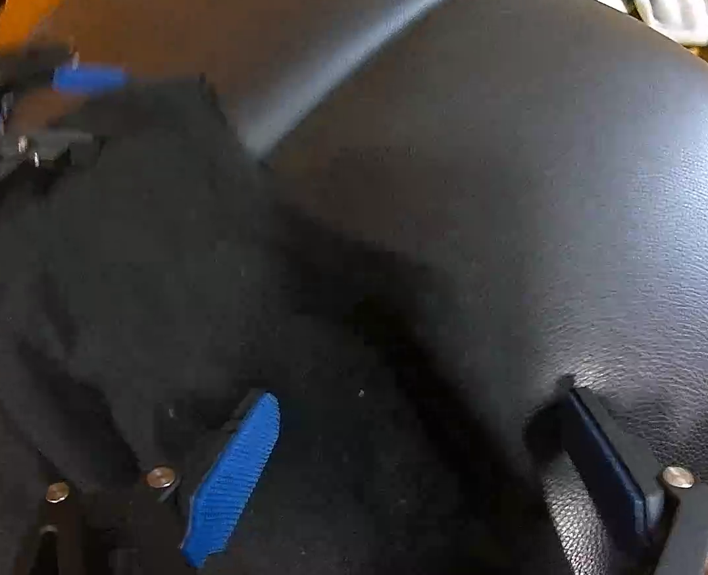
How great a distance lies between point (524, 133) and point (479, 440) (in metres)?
0.118

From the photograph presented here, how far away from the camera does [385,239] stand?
14.6cm

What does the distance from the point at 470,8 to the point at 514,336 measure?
17.4cm

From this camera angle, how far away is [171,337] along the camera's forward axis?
0.152 meters

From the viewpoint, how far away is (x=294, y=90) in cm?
18.2

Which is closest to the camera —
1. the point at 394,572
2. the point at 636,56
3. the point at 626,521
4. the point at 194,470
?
the point at 626,521

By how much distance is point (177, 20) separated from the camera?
0.246 meters

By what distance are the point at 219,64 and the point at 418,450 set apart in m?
0.227

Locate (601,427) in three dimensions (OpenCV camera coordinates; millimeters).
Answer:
(62, 37, 85)

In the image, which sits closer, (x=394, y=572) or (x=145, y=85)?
(x=394, y=572)

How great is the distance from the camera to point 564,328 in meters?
0.120

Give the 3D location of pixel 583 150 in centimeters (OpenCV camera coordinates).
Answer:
(9.0, -5.5, 13.5)

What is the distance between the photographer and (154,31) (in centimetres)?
25.3

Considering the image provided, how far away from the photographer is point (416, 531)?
0.114 m

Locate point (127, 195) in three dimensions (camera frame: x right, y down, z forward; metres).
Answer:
(-0.116, -0.045, 0.178)

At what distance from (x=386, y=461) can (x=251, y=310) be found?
0.073 meters

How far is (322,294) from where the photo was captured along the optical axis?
0.146 m

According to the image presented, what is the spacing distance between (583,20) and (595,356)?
175mm

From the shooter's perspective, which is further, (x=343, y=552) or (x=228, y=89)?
(x=228, y=89)

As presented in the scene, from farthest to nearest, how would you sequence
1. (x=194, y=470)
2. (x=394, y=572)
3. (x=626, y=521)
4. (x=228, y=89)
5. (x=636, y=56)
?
(x=228, y=89)
(x=636, y=56)
(x=394, y=572)
(x=194, y=470)
(x=626, y=521)

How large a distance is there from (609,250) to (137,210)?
0.670ft

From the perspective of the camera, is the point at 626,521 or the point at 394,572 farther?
the point at 394,572

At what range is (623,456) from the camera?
72 mm
